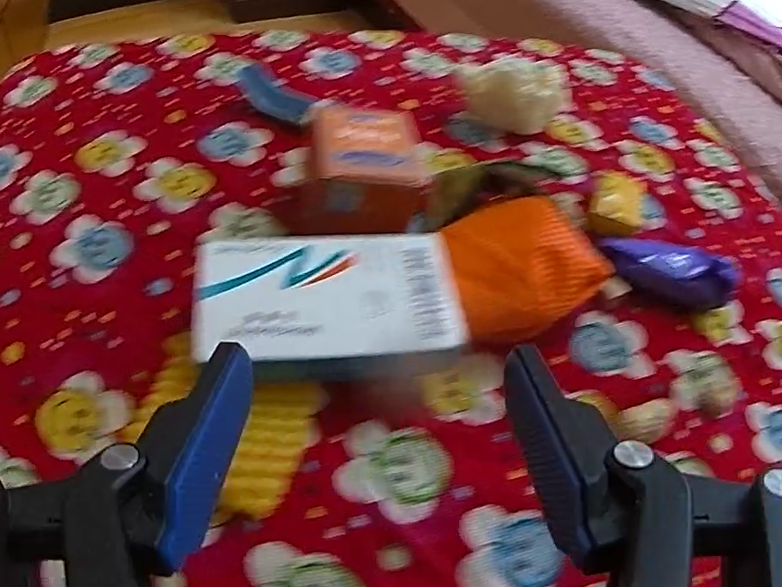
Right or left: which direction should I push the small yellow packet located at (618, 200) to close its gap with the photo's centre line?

left

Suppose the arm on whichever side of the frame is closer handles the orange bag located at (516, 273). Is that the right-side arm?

yes

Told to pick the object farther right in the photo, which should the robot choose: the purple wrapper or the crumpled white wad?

the purple wrapper

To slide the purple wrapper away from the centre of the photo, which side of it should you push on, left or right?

left

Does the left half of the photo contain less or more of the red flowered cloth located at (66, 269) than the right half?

more

